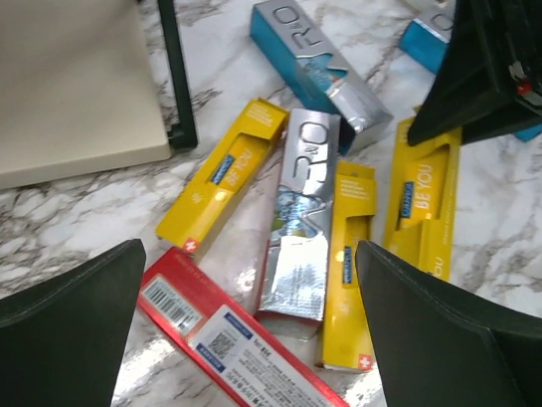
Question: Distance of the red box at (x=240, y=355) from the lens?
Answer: approx. 260 mm

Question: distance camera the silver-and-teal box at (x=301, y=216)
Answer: approx. 311 mm

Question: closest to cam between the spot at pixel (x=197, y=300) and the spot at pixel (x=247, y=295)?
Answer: the spot at pixel (x=197, y=300)

